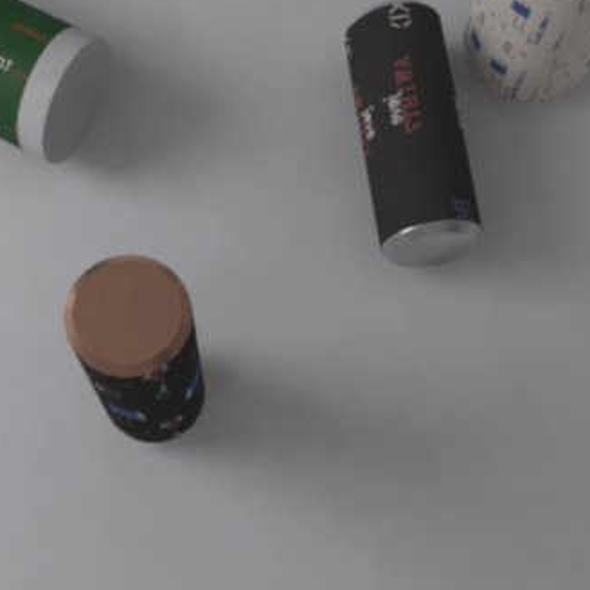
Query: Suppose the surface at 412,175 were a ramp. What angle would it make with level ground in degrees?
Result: 20 deg
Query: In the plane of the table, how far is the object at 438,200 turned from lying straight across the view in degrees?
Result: 82 deg
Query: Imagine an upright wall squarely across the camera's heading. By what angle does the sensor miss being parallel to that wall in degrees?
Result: 70 deg
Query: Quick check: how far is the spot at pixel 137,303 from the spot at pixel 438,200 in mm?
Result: 181mm
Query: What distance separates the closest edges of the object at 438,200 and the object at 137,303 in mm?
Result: 111mm
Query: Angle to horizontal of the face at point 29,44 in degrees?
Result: 4 deg
